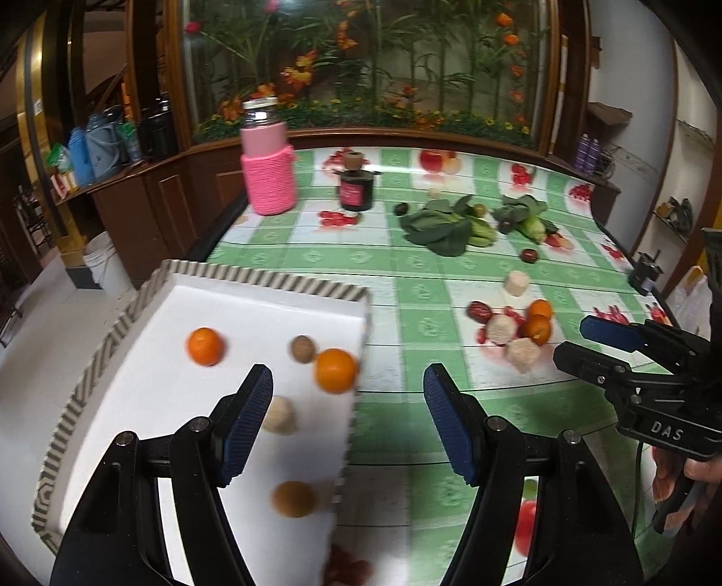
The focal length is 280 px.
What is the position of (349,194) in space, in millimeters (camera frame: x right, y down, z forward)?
(3, -153, 405)

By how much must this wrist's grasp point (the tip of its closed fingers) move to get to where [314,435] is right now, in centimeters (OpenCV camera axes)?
(-2.3, 6.3, 4.7)

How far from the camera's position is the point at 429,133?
3.387 feet

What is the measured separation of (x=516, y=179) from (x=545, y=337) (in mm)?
433

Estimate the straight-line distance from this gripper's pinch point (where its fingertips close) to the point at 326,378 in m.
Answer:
0.065

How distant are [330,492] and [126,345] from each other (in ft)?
0.724

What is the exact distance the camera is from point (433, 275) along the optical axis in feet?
1.013

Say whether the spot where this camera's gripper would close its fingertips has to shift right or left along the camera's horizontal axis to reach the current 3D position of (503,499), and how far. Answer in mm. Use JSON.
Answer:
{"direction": "right", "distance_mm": 36}

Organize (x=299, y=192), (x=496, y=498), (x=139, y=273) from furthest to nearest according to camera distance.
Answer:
(x=139, y=273) → (x=299, y=192) → (x=496, y=498)

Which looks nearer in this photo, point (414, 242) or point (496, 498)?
point (496, 498)

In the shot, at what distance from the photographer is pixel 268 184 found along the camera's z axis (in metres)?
0.379

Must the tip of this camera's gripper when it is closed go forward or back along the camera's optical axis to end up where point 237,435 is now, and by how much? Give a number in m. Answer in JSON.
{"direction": "back", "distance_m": 0.056}

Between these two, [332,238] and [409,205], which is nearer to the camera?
[332,238]

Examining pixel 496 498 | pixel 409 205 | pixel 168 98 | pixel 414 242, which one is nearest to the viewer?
pixel 496 498

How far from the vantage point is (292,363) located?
221mm

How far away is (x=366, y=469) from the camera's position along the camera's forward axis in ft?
0.533

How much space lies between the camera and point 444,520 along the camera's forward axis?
0.130 meters

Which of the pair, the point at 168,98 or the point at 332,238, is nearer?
the point at 332,238

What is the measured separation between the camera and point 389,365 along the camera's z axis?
0.226 metres

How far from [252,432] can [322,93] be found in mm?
1306

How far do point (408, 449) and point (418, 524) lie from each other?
58mm

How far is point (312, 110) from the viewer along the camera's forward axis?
102.5cm

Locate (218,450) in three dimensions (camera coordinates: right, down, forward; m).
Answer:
(-0.037, 0.044, 0.065)

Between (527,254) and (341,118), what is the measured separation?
1.067 meters

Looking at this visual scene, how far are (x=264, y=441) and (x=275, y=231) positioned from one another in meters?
0.291

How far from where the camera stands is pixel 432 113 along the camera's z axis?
1.022 m

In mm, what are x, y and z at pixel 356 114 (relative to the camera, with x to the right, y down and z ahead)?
(37, -806, 1050)
